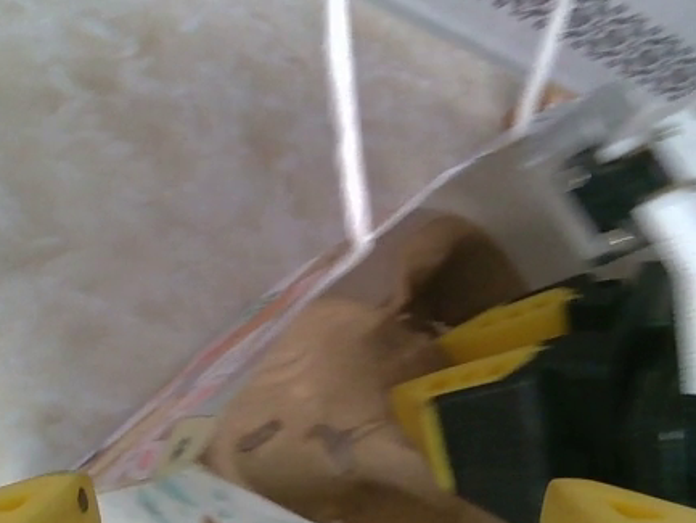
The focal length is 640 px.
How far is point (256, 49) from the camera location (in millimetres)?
532

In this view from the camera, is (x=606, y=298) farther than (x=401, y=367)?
No

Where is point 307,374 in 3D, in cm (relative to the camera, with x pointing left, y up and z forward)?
(1.5, -4.1, 22.7)

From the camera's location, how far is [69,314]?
14.45 inches

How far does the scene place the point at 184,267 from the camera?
41.9cm

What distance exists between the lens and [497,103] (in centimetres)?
69.1

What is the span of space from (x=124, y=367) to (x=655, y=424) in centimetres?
30.4

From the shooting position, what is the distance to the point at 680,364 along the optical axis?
16.7 centimetres

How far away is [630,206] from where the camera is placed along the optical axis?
15.6 centimetres

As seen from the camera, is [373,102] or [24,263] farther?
[373,102]

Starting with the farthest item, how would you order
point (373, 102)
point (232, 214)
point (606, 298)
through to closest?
1. point (373, 102)
2. point (232, 214)
3. point (606, 298)

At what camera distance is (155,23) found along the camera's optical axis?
1.593 ft

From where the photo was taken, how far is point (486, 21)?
2.350 feet

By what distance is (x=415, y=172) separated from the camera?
0.578 meters

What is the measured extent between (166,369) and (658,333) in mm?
289

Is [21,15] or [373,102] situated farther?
[373,102]

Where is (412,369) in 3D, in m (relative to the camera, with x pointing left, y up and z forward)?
(-0.024, -0.040, 0.238)

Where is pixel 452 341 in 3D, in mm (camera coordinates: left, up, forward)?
(-41, -32, 250)

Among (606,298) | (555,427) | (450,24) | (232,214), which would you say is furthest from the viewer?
(450,24)

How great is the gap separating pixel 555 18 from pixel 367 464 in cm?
61.8

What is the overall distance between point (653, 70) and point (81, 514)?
85.7 centimetres

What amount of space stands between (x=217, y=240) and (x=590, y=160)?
1.055 ft

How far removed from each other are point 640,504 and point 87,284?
35.8 cm
